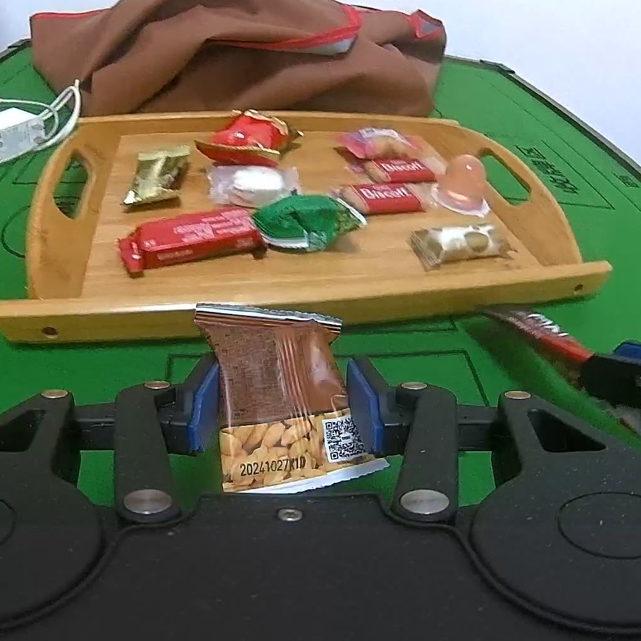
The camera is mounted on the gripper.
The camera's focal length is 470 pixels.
[request] Estimate the actual length of the long red foil bar wrapper at column 184, row 238. In m, please. Just the number.
[reply] 0.078
[request] Can you tell how far the brown peanut packet at column 290, row 435 is from the camera, in m? Just the number.
[reply] 0.136
